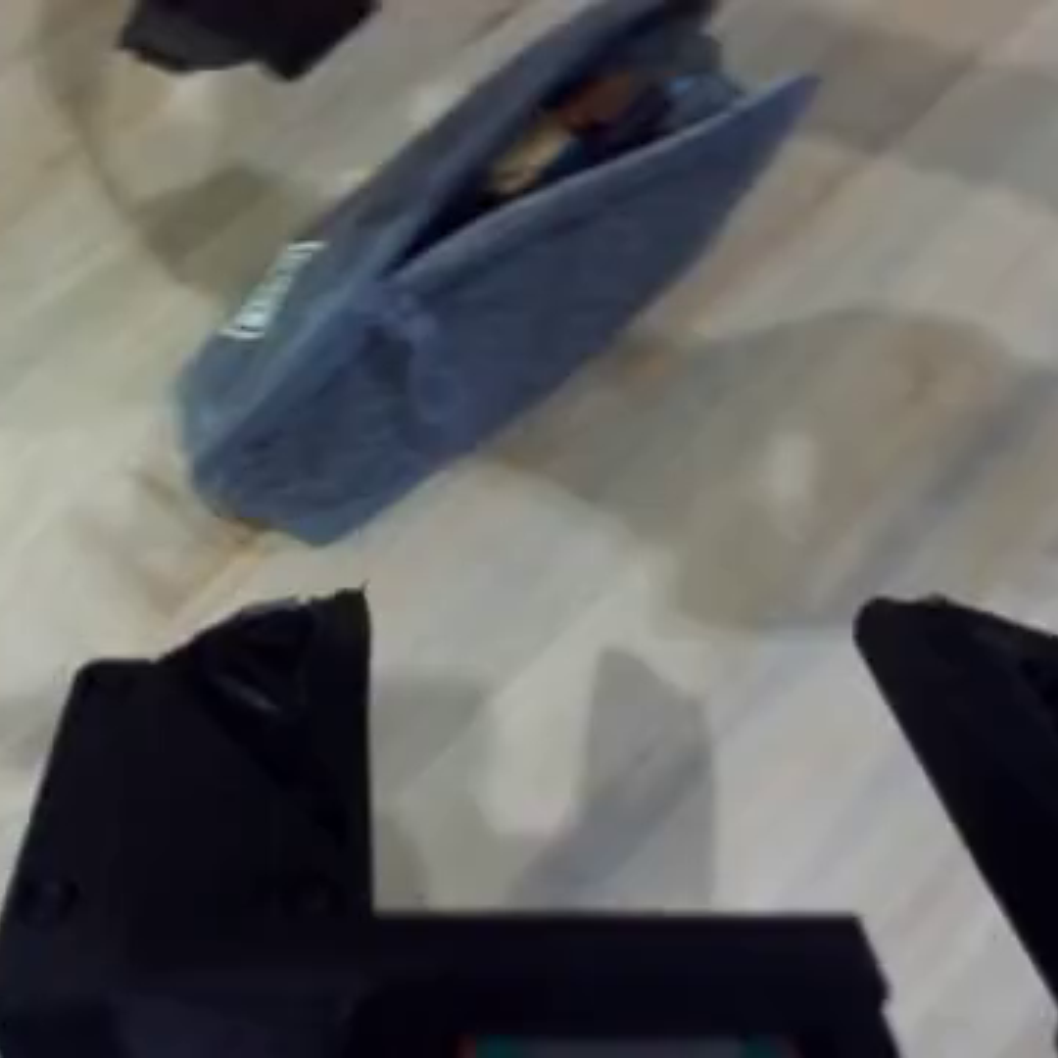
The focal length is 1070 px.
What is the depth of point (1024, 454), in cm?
40.4
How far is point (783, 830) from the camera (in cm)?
36.0
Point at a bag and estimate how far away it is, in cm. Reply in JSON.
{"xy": [436, 304], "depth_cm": 29.1}
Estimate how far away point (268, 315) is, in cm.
31.8
